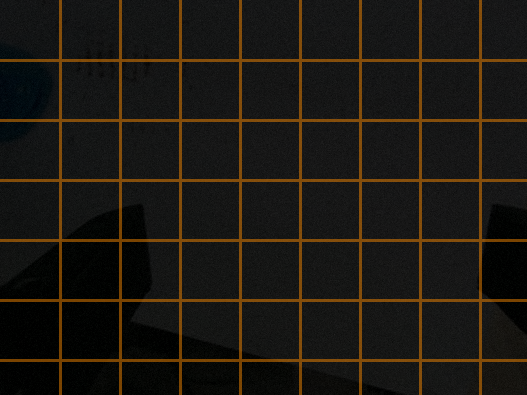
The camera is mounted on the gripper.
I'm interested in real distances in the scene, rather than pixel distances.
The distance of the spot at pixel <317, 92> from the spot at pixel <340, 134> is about 1.5 in.
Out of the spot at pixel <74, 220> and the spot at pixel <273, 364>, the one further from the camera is the spot at pixel <273, 364>.
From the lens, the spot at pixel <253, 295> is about 12.5 in away.
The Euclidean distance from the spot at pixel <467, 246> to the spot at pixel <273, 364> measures 10.1 in.
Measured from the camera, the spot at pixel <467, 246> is 10.6 in away.
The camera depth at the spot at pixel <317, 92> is 11.0 in.
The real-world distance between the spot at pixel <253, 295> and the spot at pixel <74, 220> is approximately 7.3 in.
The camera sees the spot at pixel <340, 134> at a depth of 11.0 in.
